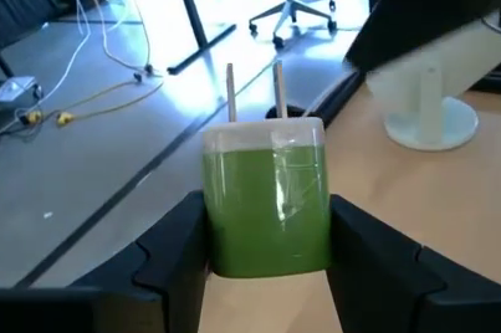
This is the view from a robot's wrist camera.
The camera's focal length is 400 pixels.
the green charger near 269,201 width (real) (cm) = 2.8
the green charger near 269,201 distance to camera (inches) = 3.4
